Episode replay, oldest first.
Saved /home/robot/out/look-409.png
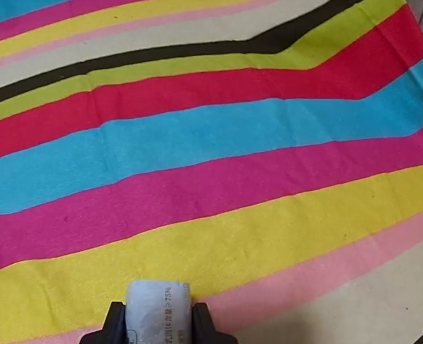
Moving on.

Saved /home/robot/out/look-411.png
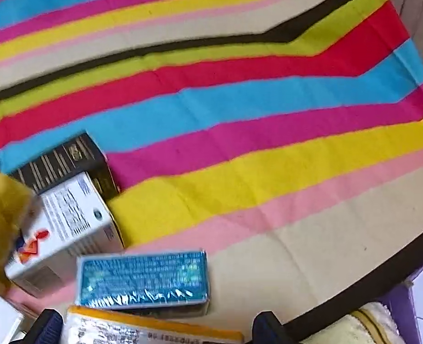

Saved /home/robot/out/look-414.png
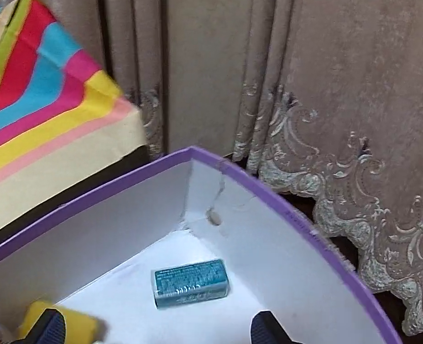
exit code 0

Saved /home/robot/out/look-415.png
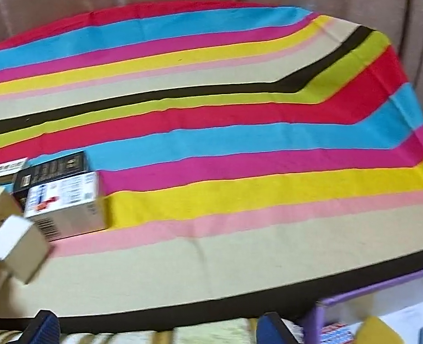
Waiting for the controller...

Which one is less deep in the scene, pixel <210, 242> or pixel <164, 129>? Pixel <210, 242> is the nearer one.
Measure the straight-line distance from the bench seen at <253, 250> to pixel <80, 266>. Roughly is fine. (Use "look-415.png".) Around 15 cm.
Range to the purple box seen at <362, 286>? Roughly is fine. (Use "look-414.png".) Approximately 17 cm.
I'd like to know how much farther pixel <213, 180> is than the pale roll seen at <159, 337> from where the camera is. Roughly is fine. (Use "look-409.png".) About 10 cm further away.
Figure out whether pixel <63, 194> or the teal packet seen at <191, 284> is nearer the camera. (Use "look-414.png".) I'd say pixel <63, 194>.
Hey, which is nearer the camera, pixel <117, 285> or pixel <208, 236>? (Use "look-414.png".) Pixel <117, 285> is nearer.
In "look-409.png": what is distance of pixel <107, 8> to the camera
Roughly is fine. I'd say 37 cm.
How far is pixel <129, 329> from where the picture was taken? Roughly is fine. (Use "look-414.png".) I'd say 23 cm.
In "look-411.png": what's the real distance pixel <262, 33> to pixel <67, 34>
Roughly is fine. About 32 cm, straight-line.
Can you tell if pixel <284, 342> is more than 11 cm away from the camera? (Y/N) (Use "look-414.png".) N
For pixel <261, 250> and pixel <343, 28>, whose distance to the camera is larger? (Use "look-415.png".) The farther one is pixel <343, 28>.
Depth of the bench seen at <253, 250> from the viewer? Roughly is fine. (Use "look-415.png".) Around 23 cm.
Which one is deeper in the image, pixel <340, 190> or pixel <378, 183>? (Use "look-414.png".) Probably pixel <340, 190>.
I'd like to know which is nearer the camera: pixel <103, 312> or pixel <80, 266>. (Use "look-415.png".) It's pixel <103, 312>.
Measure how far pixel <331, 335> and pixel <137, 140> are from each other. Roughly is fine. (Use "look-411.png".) About 21 cm, straight-line.
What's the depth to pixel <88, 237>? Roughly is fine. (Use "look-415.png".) Depth: 23 cm.
